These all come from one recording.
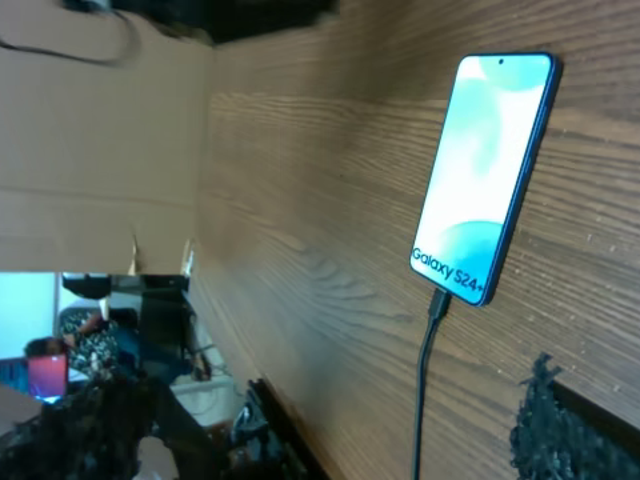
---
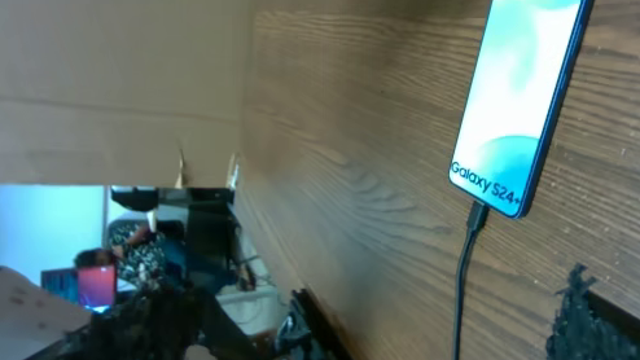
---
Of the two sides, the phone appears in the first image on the right.
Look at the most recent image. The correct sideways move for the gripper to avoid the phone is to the left.
